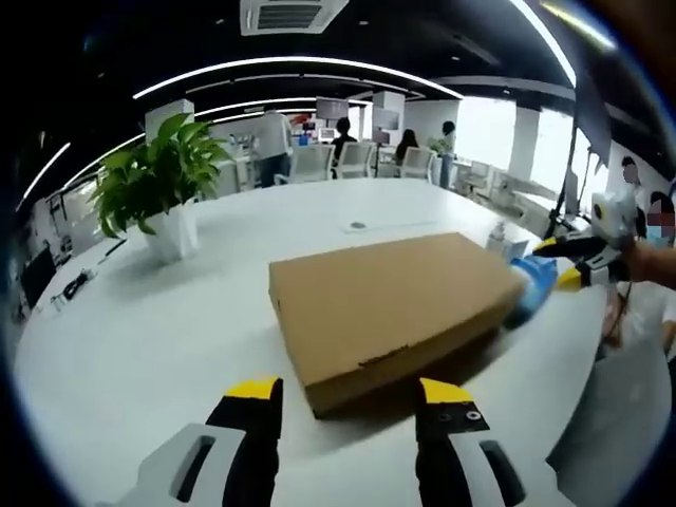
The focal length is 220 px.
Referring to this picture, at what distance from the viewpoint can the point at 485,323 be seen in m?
0.214

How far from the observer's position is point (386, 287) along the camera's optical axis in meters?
0.218

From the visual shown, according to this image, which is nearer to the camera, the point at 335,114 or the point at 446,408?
the point at 446,408

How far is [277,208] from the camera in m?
0.678

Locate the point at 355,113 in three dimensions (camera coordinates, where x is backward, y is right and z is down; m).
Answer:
(-5.265, 0.165, -4.788)

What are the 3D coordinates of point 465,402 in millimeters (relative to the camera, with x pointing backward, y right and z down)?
(-73, 48, 52)

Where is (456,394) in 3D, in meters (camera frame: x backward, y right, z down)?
(-0.079, 0.046, 0.051)

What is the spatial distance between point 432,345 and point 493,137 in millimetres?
5279

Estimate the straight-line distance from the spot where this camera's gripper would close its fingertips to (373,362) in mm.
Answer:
36

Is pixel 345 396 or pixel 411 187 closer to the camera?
pixel 345 396

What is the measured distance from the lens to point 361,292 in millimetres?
212

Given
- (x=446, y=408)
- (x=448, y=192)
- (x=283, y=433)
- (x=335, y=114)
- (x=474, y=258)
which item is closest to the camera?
(x=446, y=408)

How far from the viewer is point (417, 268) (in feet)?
0.805

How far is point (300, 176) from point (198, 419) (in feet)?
7.241

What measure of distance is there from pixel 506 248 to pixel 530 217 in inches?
83.77

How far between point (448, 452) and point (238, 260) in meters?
0.464

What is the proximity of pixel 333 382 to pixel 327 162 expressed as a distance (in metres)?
2.292

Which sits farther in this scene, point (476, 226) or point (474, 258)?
point (476, 226)

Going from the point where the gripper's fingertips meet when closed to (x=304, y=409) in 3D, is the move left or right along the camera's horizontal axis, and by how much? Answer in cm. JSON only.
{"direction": "left", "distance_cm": 4.4}

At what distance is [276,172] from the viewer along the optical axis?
2.291 metres

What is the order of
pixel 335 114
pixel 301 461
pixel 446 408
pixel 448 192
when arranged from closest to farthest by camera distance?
1. pixel 446 408
2. pixel 301 461
3. pixel 448 192
4. pixel 335 114

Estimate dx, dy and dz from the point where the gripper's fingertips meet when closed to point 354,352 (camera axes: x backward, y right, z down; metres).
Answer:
(-0.033, 0.006, 0.004)

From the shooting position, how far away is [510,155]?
316.4 centimetres

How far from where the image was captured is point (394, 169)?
121.07 inches

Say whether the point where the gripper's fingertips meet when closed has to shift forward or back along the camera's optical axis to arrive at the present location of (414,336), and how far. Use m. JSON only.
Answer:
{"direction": "forward", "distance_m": 0.045}

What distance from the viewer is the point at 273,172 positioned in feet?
7.549
